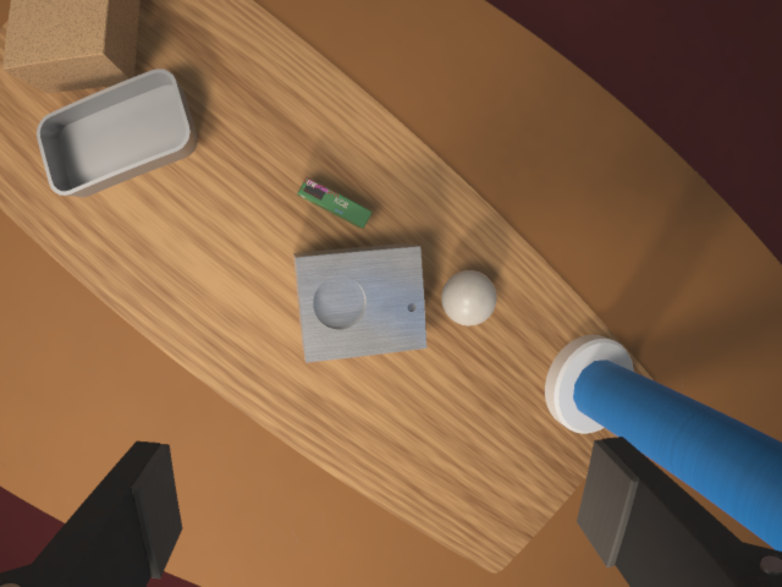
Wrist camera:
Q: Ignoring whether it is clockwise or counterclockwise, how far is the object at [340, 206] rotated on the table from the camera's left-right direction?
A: Around 29 degrees
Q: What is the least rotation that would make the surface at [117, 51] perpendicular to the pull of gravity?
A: Around 90 degrees
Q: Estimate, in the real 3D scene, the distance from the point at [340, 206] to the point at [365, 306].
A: Around 7.4 cm
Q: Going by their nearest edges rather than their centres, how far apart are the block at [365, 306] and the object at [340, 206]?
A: Around 1.5 cm
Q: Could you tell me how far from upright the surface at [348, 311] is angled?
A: Around 90 degrees
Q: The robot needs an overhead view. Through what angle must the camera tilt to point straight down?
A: Around 15 degrees
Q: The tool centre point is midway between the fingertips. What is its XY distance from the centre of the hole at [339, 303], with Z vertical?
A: Around 2.0 cm
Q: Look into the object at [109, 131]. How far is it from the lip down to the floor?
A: Around 3.5 cm
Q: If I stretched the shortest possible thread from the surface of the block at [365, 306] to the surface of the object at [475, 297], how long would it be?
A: Around 2.2 cm
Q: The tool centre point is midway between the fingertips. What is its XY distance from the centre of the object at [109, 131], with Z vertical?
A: Around 19.0 cm
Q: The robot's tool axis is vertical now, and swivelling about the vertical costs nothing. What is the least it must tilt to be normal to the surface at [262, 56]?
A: Around 0 degrees
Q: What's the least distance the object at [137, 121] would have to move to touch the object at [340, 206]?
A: Around 8.5 cm
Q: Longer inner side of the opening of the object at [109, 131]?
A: Around 10.5 cm
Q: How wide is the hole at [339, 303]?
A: Around 3.6 cm
